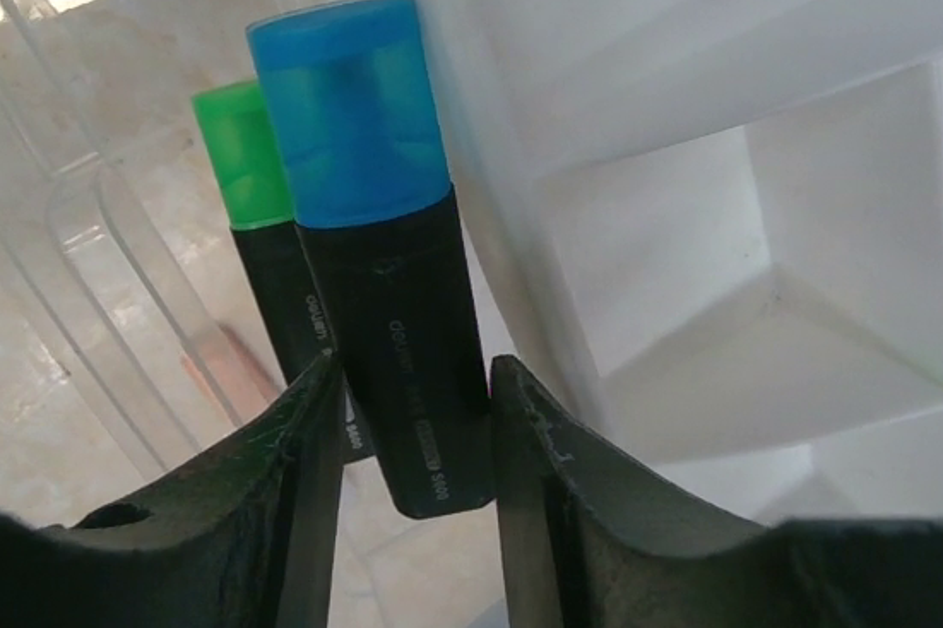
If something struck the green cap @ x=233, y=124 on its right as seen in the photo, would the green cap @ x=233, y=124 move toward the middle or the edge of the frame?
the edge
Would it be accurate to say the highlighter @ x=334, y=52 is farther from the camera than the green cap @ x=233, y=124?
no
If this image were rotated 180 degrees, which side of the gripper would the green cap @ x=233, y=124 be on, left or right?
right
